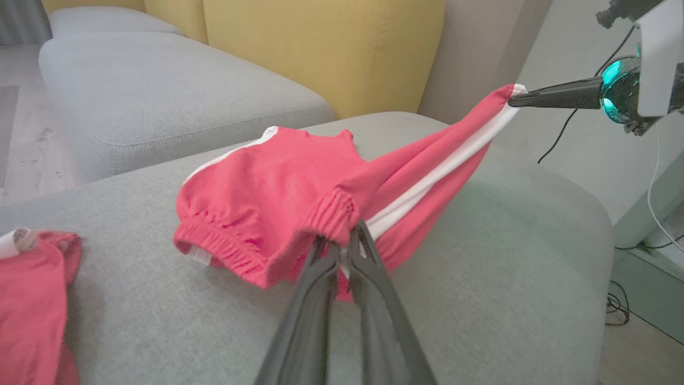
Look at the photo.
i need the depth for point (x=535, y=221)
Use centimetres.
32.6

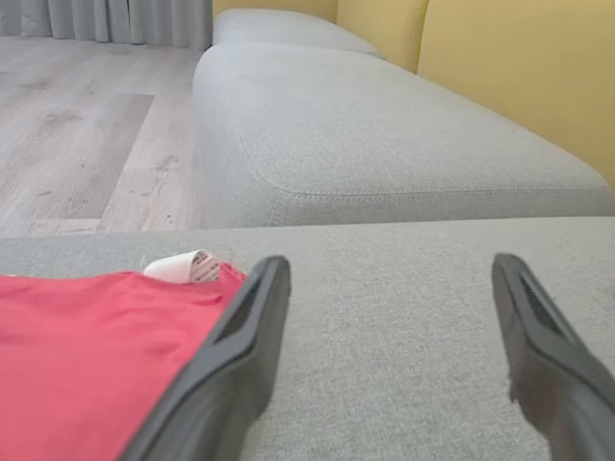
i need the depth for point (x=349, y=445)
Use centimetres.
21.0

